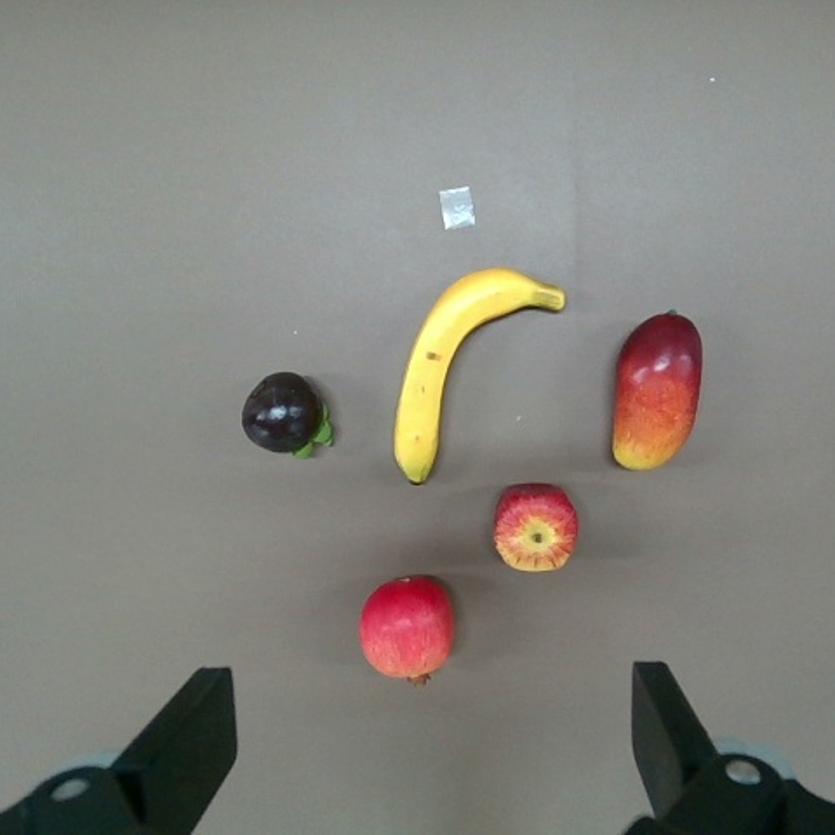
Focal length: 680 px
Would a robot be mistaken if it reported that the apple near (536, 526) appears right of the fruit near (407, 628) in the camera image? Answer in JSON.
Answer: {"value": "no"}
If you read the image row by row starting at the top edge, which of the small pale tag near (458, 209) or the fruit near (407, 628) comes up first? Answer in JSON.
Answer: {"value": "the small pale tag"}
If you crop this photo from the top edge downward, is the small pale tag near (458, 209) the last of the two to be cut away, compared with the apple near (536, 526)? Answer in JSON.
Answer: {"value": "no"}
